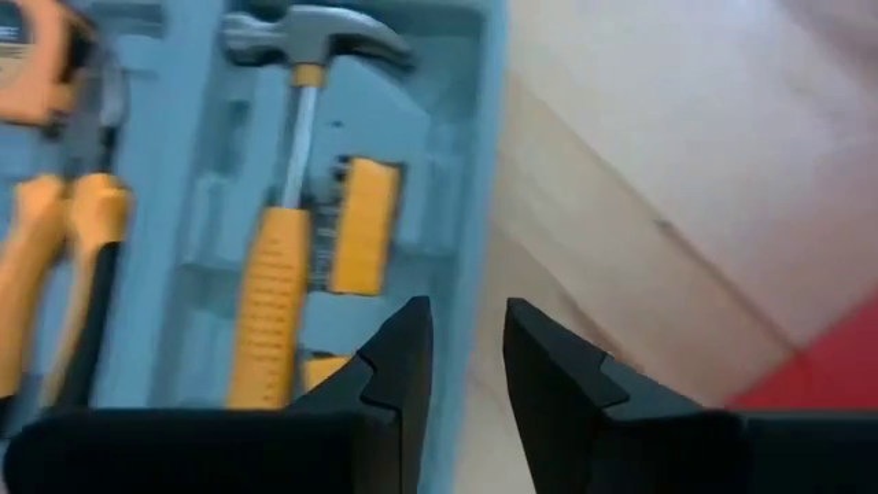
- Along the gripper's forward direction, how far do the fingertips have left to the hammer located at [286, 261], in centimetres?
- About 5.6 centimetres along the axis.
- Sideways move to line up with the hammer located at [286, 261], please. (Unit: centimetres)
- I'd say 6.7 centimetres left.
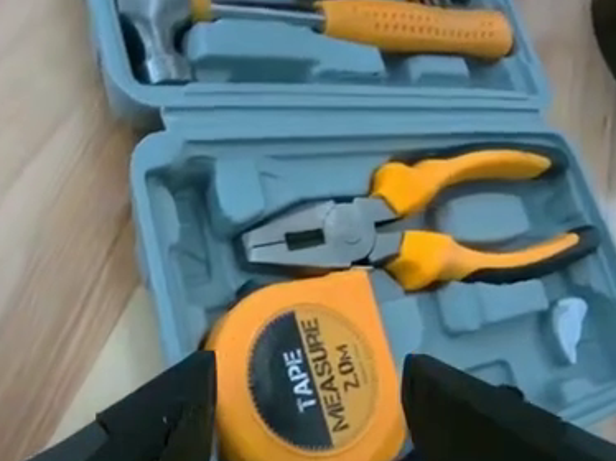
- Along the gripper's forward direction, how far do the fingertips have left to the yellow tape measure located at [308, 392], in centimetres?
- About 3.4 centimetres along the axis.
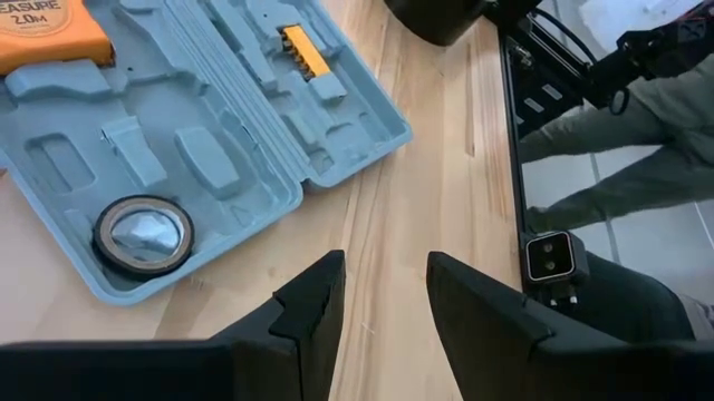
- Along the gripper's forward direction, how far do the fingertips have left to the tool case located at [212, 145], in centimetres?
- About 12.8 centimetres along the axis.
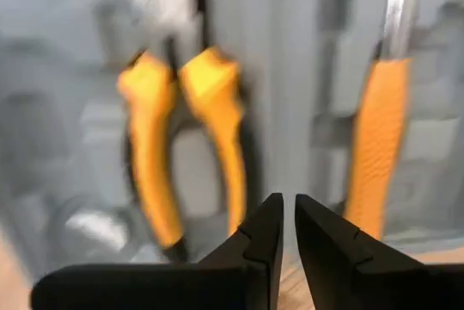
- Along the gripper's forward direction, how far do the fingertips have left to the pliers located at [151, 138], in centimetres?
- About 1.0 centimetres along the axis.
